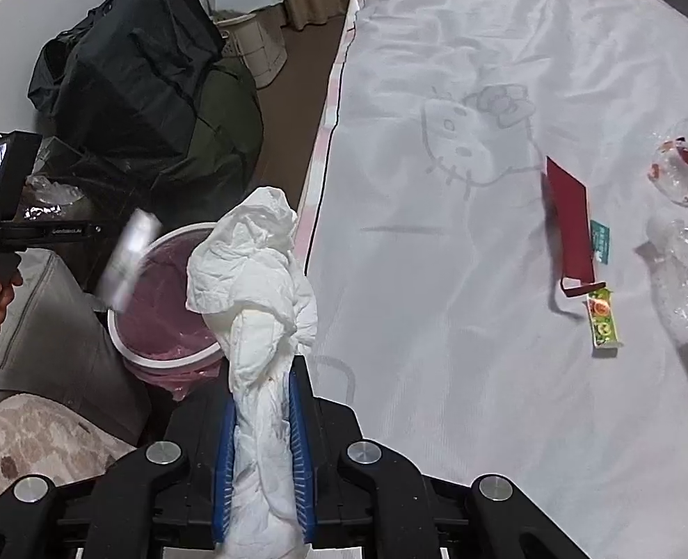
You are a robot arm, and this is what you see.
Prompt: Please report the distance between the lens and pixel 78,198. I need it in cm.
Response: The distance from the camera to pixel 78,198 comes out to 67.3 centimetres.

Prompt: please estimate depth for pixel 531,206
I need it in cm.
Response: Pixel 531,206 is at a depth of 31.6 centimetres.

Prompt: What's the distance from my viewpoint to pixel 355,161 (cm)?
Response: From the viewpoint of this photo, pixel 355,161 is 33.3 centimetres away.

